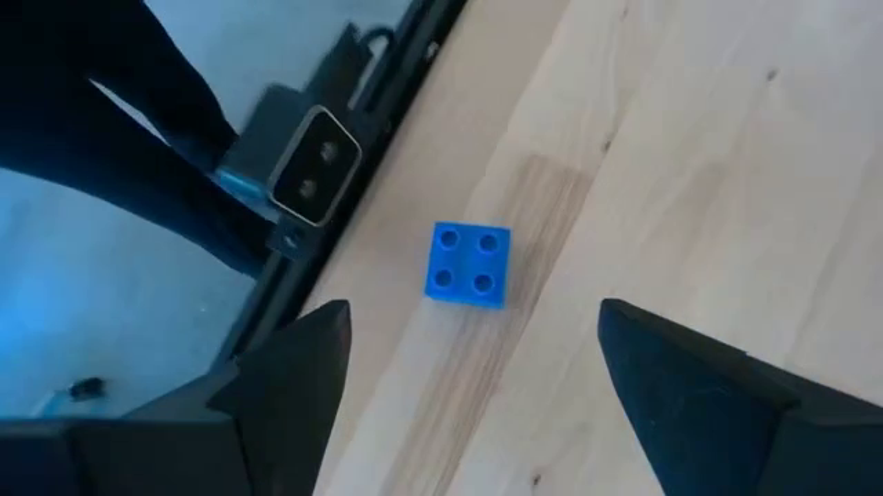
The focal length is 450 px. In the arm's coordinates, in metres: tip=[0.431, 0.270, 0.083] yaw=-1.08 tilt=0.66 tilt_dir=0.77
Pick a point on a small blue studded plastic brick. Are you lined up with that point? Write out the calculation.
Small blue studded plastic brick: pixel (471, 247)
Spot straight below the gripper: (510, 344)
Offset right in the image: about -0.013 m
Offset up in the image: about 0.037 m
Image right, in the arm's axes = (cos(yaw), sin(yaw)) = (cos(-1.08), sin(-1.08)) = (0.471, -0.882)
Image up, in the arm's axes = (-sin(yaw), cos(yaw)) = (0.882, 0.471)
Move = offset right * image right + offset up * image up = -0.013 * (0.471, -0.882) + 0.037 * (0.882, 0.471) = (0.027, 0.029) m
Target = tip + move = (0.431, 0.270) + (0.027, 0.029) = (0.458, 0.299) m
Length of the move = sqrt(0.027^2 + 0.029^2) = 0.040 m
Lined up (within 0.02 m)? 0.040 >= 0.02, so no
